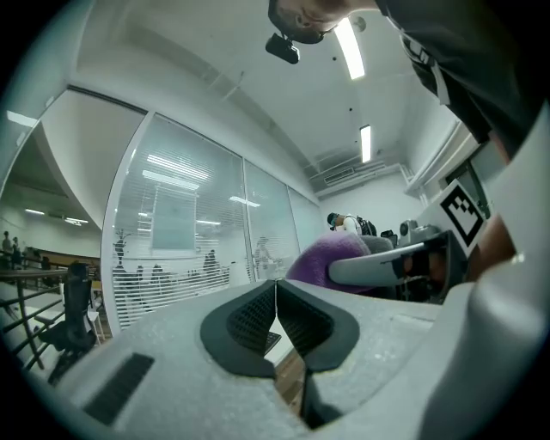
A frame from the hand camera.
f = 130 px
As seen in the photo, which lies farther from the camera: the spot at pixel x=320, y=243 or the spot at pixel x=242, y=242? spot at pixel x=242, y=242
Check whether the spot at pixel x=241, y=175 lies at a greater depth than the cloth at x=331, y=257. Yes
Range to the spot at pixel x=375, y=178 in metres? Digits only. 3.150
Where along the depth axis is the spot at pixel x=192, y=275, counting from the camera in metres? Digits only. 0.757
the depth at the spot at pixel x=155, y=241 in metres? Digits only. 0.624
